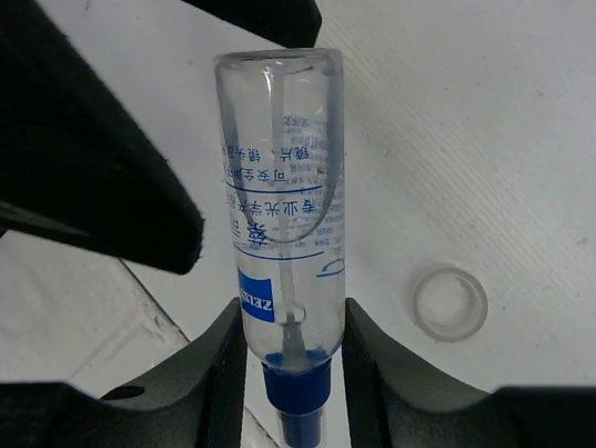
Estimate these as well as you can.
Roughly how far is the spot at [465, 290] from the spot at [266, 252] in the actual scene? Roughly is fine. 0.24 metres
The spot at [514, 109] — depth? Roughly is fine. 0.29 metres
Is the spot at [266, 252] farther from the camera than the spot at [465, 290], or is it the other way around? the spot at [465, 290]
